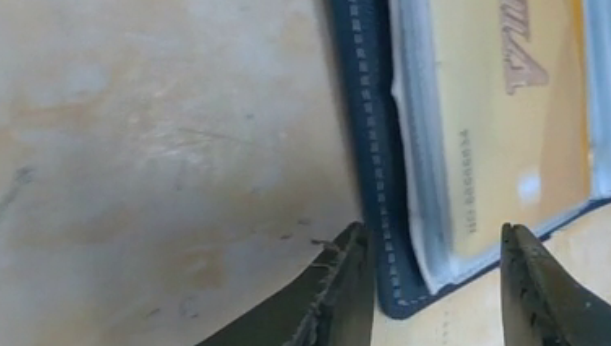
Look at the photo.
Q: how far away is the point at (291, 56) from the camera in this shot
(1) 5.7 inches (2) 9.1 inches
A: (1) 5.7 inches
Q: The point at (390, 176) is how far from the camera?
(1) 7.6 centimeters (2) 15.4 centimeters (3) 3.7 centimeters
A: (2) 15.4 centimeters
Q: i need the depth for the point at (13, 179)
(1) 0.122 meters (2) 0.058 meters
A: (1) 0.122 meters
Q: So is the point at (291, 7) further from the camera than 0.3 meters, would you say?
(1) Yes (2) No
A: (2) No
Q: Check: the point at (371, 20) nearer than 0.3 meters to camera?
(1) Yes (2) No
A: (1) Yes
